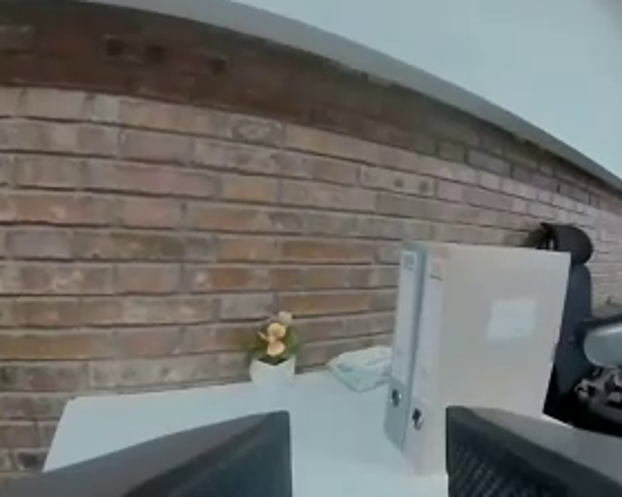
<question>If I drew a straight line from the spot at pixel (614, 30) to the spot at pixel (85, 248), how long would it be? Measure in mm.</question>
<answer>Approximately 2255 millimetres</answer>
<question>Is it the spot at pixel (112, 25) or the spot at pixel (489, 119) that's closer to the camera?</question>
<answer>The spot at pixel (112, 25)</answer>
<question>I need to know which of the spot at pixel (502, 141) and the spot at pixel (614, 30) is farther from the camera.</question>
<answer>The spot at pixel (614, 30)</answer>
